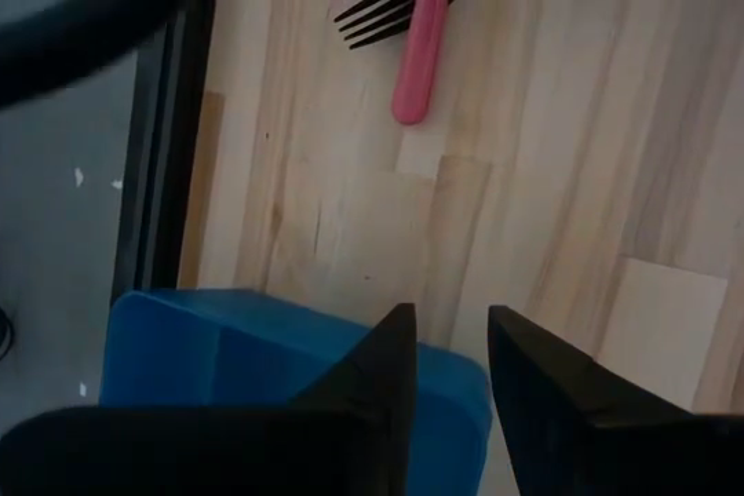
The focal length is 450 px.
Q1. Determine whether the red handle or the dark fork near <380, 22> is closer to the gripper's fingertip.
a. the red handle
b. the dark fork
A1. a.

